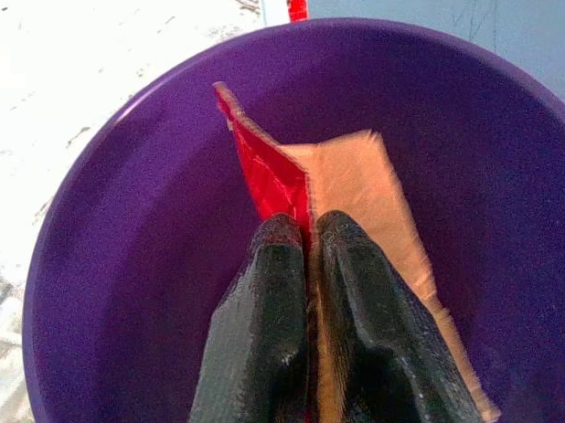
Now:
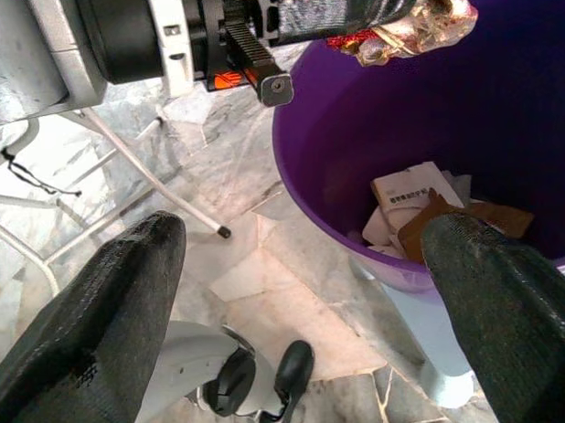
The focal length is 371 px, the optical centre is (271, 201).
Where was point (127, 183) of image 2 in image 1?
out of view
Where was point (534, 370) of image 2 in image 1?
on the gripper
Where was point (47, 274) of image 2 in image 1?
out of view
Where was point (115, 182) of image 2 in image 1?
out of view
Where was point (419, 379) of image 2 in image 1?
out of view
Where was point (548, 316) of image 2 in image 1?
on the gripper
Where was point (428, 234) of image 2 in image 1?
on the gripper
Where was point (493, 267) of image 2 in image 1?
on the gripper
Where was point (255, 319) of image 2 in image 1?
out of view
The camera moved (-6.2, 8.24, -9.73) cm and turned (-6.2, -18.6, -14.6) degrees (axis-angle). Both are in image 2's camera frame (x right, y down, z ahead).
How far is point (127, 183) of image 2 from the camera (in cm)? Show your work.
Same point in image 1: out of view, so can't triangulate
Estimated depth ≈ 121.9 cm
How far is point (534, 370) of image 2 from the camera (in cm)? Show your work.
Same point in image 1: it moves with the camera, so can't triangulate
Estimated depth ≈ 6.2 cm
